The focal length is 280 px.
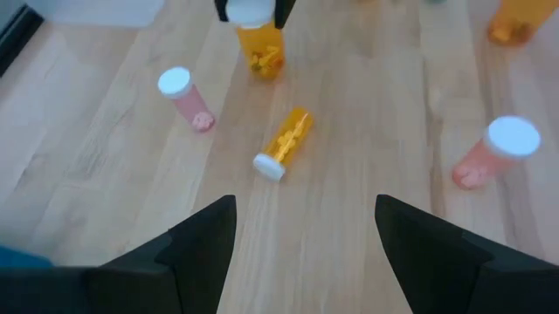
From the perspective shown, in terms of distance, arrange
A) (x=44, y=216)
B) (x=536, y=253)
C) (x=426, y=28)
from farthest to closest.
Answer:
(x=426, y=28), (x=44, y=216), (x=536, y=253)

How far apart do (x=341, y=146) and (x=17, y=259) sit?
0.850ft

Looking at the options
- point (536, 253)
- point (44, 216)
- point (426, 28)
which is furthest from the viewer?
point (426, 28)

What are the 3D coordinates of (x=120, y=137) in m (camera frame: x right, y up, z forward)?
(-0.160, 0.022, 0.279)

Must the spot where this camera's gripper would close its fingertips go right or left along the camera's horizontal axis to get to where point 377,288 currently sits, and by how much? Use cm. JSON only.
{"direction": "right", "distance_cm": 5.5}

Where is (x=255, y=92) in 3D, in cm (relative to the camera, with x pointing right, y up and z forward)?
(-2.6, 6.7, 28.1)

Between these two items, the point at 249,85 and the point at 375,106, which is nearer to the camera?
the point at 375,106

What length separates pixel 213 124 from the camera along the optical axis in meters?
0.270

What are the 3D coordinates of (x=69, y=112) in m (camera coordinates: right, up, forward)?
(-0.230, 0.051, 0.303)

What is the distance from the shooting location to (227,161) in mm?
250

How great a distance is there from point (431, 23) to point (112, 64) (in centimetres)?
35.7

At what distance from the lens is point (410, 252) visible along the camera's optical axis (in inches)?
3.26

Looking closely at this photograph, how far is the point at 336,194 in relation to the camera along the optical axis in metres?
0.224

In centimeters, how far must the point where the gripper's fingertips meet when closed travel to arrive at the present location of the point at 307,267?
11.1

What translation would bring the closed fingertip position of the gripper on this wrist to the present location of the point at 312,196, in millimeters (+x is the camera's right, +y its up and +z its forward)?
(14, -10, 117)

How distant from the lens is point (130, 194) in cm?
24.9

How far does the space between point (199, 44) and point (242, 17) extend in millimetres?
125

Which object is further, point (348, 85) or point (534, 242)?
point (348, 85)

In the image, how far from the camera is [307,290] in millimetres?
197

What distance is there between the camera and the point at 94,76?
324 mm

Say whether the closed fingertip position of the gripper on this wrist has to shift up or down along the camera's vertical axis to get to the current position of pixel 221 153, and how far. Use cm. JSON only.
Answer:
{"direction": "up", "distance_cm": 2.5}

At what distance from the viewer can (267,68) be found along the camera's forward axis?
0.874 ft

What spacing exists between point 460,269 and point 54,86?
41.6 centimetres

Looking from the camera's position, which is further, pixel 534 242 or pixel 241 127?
pixel 241 127

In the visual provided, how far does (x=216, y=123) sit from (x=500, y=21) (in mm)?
282

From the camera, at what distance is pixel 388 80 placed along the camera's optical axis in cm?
26.6

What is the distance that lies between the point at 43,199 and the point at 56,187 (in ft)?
0.048
